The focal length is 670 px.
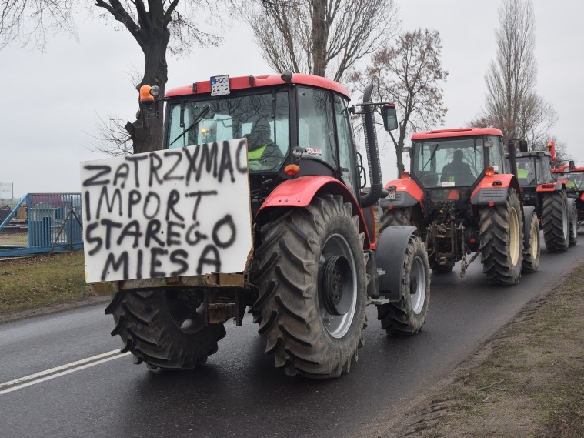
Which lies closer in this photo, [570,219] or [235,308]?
[235,308]

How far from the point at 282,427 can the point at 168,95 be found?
11.6 ft

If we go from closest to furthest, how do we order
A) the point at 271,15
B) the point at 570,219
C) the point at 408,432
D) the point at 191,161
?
the point at 408,432 → the point at 191,161 → the point at 570,219 → the point at 271,15

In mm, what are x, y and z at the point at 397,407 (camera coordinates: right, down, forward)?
(796, 1424, 5030)

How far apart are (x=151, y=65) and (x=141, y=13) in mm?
1454

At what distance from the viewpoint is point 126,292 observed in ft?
19.2

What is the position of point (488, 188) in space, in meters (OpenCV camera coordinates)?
(3.39, -0.52, 11.45)

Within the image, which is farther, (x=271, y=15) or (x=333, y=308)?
(x=271, y=15)

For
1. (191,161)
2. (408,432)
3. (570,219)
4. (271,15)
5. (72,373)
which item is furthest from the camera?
(271,15)

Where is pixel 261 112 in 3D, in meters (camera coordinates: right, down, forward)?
(-0.28, -0.98, 6.16)

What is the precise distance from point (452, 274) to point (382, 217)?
7.86 feet

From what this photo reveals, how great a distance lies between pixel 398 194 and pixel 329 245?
6046 mm

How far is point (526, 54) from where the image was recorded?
162 feet

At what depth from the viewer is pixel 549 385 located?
497 cm

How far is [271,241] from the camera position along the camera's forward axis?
17.4 ft

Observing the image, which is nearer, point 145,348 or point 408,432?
point 408,432

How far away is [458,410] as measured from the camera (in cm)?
451

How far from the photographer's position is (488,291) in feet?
36.2

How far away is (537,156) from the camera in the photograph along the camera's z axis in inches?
690

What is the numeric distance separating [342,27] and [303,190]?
20378 millimetres

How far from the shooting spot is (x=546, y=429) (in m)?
4.08

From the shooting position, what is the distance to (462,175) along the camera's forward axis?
12.1 m

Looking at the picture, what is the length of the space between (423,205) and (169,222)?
7.71m
